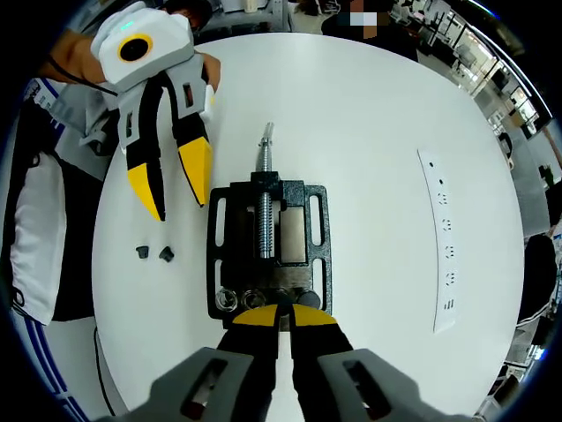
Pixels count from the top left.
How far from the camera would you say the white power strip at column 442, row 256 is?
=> Close to 19.2 cm.
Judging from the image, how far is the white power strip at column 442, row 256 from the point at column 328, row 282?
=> Around 18.7 cm, point to point.
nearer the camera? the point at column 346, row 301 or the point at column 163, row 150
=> The point at column 346, row 301 is closer to the camera.
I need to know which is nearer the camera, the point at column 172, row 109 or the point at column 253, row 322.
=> The point at column 253, row 322 is closest.
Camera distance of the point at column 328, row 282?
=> That's 18.6 cm.
